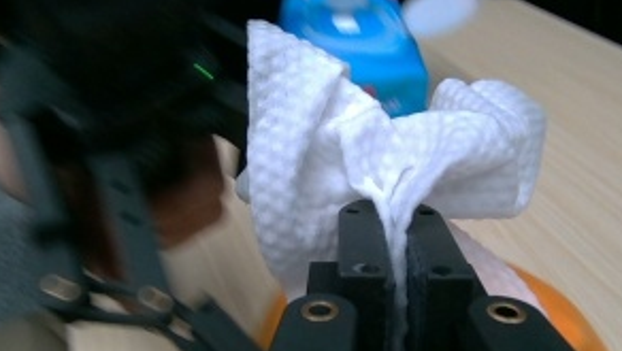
Input: Which of the point at (124, 141) and the white wet wipe located at (367, 147) is the camera farther from?
Output: point at (124, 141)
Input: Next: depth of the point at (595, 164) minus depth of the point at (316, 247). I need it in cm. A rough figure will do. Just the number.
Output: 25
Input: What's the camera's distance to the point at (263, 96) in cm? A rough figure will do. Just the number.
Output: 11
Input: Tell me how far into the scene the point at (169, 322) sits, measured from the camera. I need it in cm. A rough figure will do. Just the number.
Output: 12
Input: Give the depth of the point at (160, 324) relative to the camera. I need it in cm. A rough figure will do. Just the number.
Output: 12
Input: Depth reading at the point at (122, 7) in cm? A rough figure will do. Just the number.
Output: 12
Input: What distance is there between the white wet wipe located at (367, 147) and the point at (263, 96) in cm? A rough figure will do. Just the number.
Output: 3
